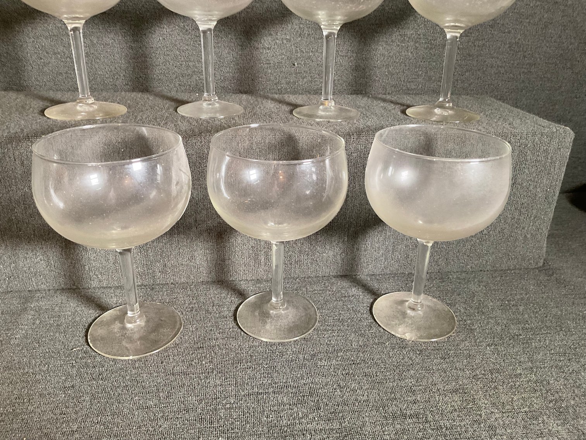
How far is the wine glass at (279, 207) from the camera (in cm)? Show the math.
Endpoints: (276, 123), (276, 342)
Physical span ≈ 18.8 cm
Apparent span = 342 − 123 = 219 px
Focal length ≈ 490 px
Distance from the camera = focal length × physical span / apparent span = 490 × 18.8 / 219 = 42.1 cm
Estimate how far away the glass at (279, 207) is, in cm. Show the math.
Endpoints: (276, 123), (276, 341)
Physical span ≈ 18.7 cm
Apparent span = 341 − 123 = 218 px
Distance from the camera = focal length × physical span / apparent span = 490 × 18.7 / 218 = 42.0 cm
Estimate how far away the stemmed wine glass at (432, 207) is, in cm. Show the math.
Endpoints: (437, 126), (437, 340)
Physical span ≈ 18.4 cm
Apparent span = 340 − 126 = 214 px
Distance from the camera = focal length × physical span / apparent span = 490 × 18.4 / 214 = 42.1 cm
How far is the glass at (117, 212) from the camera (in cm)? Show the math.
Endpoints: (112, 123), (112, 358)
Physical span ≈ 18.8 cm
Apparent span = 358 − 123 = 235 px
Distance from the camera = focal length × physical span / apparent span = 490 × 18.8 / 235 = 39.2 cm
